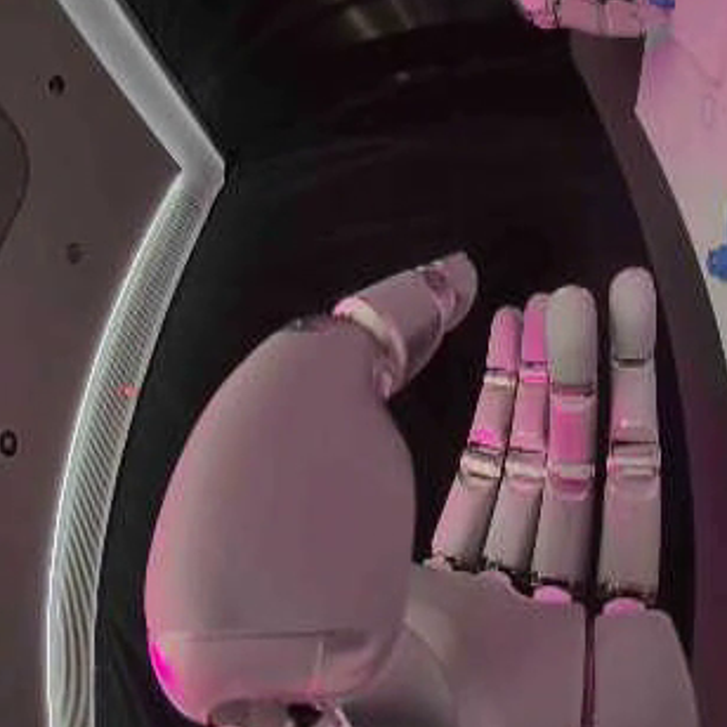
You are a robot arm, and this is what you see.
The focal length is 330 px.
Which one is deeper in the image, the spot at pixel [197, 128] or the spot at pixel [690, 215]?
spot at pixel [197, 128]
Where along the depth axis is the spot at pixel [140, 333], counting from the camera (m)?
1.23
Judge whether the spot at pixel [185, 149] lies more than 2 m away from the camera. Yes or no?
no
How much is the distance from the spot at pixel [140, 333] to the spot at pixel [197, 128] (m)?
0.98
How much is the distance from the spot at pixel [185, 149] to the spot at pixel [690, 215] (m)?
1.97
